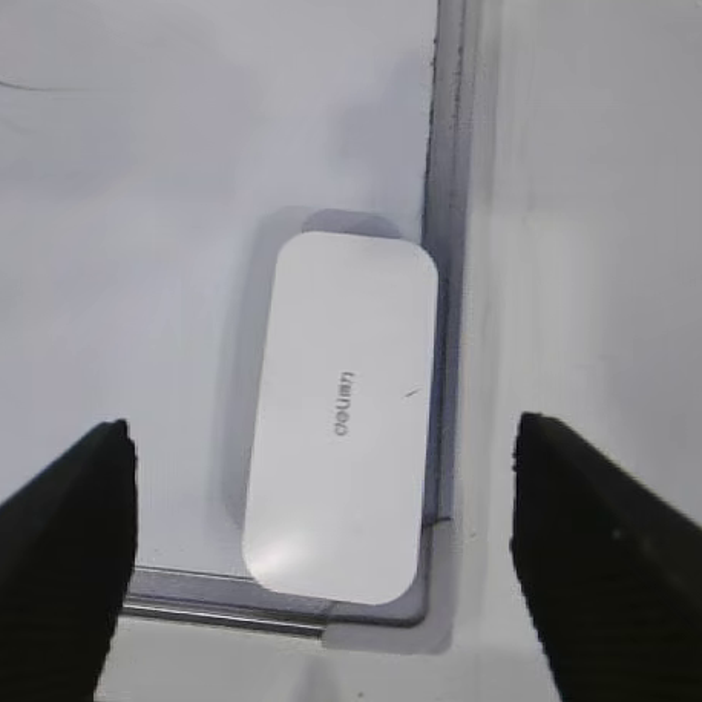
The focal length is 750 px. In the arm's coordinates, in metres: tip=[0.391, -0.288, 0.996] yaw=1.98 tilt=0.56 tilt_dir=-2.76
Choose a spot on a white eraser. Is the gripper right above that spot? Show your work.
White eraser: at (345, 394)
Where the gripper would land: (307, 437)
Offset right in the image ≈ 0.013 m
Offset up in the image ≈ 0.015 m
Image right, in the arm's axes = (cos(yaw), sin(yaw)) = (cos(1.98), sin(1.98)) = (-0.398, 0.917)
Image up, in the arm's axes = (-sin(yaw), cos(yaw)) = (-0.917, -0.398)
Move = offset right × image right + offset up × image up = 0.013 × (-0.398, 0.917) + 0.015 × (-0.917, -0.398) = (-0.019, 0.006) m
Goal = tip + move = (0.391, -0.288) + (-0.019, 0.006) = (0.372, -0.282) m
Distance to move = √((-0.019)² + 0.006²) = 0.01992 m
Lined up (within 0.02 m)? 0.01992 < 0.02, so yes
